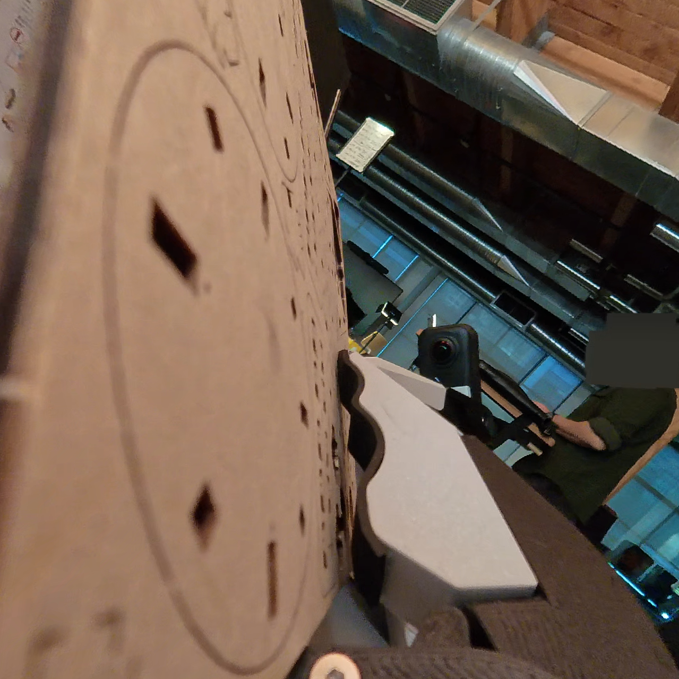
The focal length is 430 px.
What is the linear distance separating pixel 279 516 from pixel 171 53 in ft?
0.19

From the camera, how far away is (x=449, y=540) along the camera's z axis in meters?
0.07

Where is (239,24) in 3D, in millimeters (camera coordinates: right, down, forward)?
(-15, -47, 71)

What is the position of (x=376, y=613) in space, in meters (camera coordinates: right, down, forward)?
(0.025, 0.188, 0.269)

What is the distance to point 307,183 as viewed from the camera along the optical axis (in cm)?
11.0

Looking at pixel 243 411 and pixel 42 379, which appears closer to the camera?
pixel 42 379

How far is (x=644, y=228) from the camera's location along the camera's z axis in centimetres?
379.2

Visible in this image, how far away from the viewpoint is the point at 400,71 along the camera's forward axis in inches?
192.83

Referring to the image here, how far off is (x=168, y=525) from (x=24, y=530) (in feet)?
0.04

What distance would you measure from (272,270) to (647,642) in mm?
77

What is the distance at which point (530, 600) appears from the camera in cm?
5.9

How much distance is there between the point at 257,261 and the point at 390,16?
150.12 inches

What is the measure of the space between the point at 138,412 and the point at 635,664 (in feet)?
0.22

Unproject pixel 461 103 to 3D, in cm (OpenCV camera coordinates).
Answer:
(119.5, -226.9, 452.0)

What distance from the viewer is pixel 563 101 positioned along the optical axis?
8.872 ft

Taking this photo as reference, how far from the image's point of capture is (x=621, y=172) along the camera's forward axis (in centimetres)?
266.0

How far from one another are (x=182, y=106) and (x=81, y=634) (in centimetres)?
5.0

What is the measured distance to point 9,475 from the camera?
0.03 m

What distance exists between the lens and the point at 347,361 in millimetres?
122
